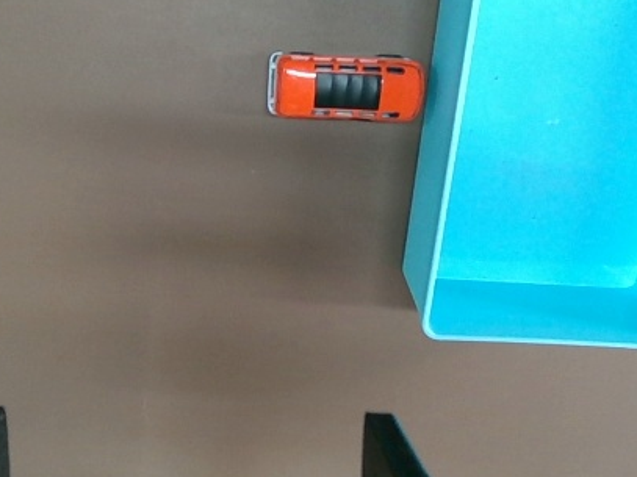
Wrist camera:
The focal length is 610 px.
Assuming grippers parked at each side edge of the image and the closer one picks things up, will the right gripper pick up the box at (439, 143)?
yes

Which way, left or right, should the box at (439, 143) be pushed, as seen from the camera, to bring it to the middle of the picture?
left

